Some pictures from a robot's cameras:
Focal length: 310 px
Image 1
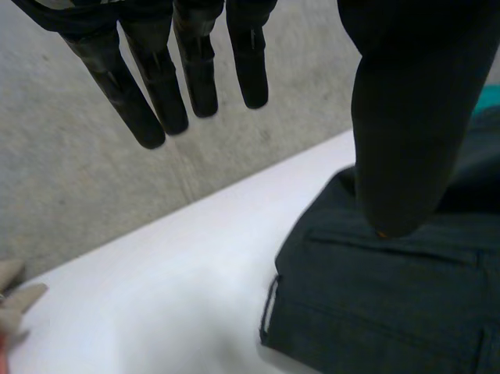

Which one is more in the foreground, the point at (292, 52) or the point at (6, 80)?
the point at (6, 80)
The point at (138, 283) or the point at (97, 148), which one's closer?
the point at (138, 283)
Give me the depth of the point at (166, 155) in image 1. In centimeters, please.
roughly 58.8 cm
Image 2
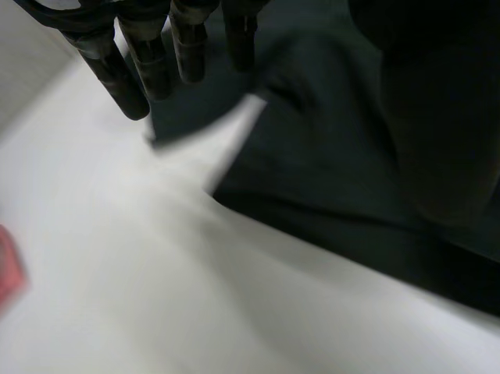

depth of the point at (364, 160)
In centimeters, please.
roughly 23.8 cm
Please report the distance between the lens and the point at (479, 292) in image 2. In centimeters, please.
roughly 17.9 cm
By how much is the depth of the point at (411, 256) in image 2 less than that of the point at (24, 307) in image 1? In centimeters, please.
21.0 cm
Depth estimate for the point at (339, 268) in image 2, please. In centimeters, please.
roughly 21.4 cm
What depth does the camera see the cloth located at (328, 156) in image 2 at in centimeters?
roughly 25.2 cm
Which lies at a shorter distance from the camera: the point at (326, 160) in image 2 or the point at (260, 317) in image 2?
the point at (260, 317) in image 2
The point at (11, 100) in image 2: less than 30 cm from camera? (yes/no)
no
